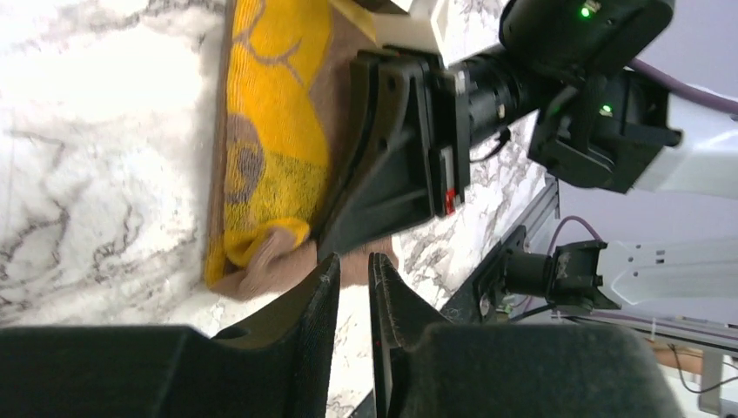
1. Does the end effector need a leftward or rightward shift to align with the towel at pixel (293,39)? Tell me briefly.
Pretty sure it's left.
2. how far ahead of the gripper tips is the towel along its axis
(Unit: centimeters) Tell me briefly.
14.1 centimeters from the fingertips.
